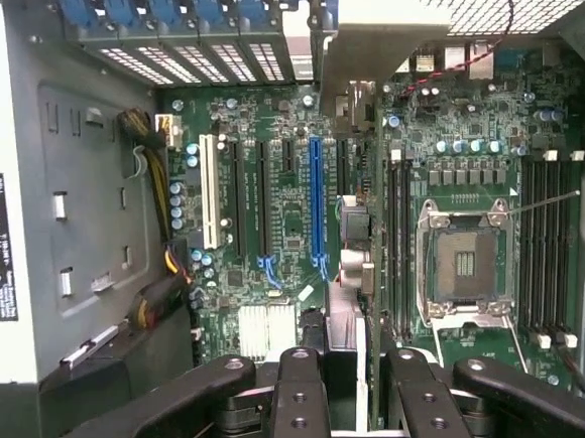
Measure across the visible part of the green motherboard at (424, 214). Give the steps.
Actual span: about 31.5 cm
Opposite edges: (172, 208), (577, 219)
Apparent span = sqrt((577 - 172)^2 + (219 - 208)^2) = 405 px
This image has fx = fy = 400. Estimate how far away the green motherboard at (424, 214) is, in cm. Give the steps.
Depth = focal length * actual span / apparent span = 400 * 31.5 / 405 = 31.1 cm
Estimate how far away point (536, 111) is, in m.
0.30
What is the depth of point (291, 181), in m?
0.31
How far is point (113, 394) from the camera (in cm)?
20.0
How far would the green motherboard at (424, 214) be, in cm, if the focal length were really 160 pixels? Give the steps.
Depth = focal length * actual span / apparent span = 160 * 31.5 / 405 = 12.4 cm
